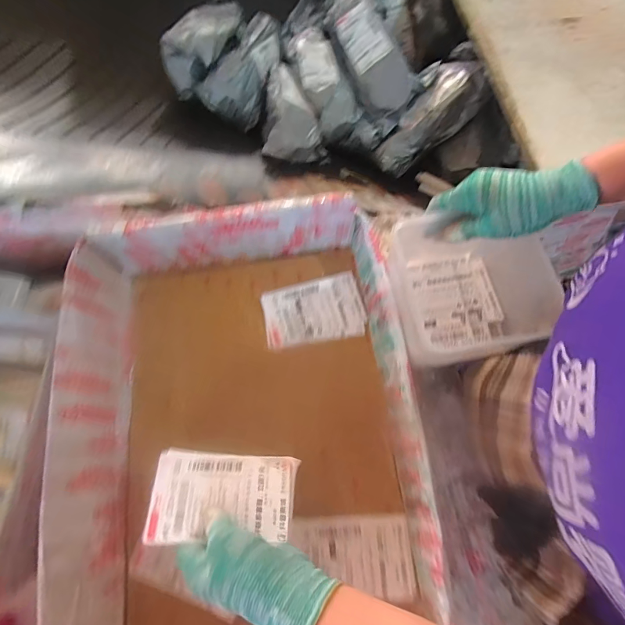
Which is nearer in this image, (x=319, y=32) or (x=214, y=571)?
(x=214, y=571)

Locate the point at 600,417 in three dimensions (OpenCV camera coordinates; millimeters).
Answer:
(165, 60, 215)

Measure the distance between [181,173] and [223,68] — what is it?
11.32 inches

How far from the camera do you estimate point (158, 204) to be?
21.54 inches

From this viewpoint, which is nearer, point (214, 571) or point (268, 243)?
point (214, 571)

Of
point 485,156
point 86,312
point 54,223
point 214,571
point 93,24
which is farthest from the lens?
point 93,24

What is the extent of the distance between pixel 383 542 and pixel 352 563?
41mm

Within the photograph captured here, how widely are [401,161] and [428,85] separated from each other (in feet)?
0.56

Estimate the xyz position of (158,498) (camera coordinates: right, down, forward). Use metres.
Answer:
(-0.146, 0.176, 0.355)

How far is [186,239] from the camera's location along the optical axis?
1.538 feet

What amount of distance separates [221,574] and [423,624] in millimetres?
152

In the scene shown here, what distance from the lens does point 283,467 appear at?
0.38 meters

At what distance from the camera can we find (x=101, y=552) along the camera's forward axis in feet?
1.29

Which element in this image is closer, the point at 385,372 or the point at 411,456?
the point at 411,456

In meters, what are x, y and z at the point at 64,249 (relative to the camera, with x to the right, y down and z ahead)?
(-0.348, -0.089, 0.526)

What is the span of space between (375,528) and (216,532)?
20.1cm

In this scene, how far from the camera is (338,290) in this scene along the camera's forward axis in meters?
0.52

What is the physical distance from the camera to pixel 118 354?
1.548 ft

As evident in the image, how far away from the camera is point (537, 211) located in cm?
35.8

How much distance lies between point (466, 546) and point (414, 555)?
75 mm

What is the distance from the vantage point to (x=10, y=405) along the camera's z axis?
43.3cm

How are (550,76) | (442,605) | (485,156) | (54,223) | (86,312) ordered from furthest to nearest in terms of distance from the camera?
(485,156), (550,76), (54,223), (86,312), (442,605)

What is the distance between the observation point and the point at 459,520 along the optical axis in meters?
0.45
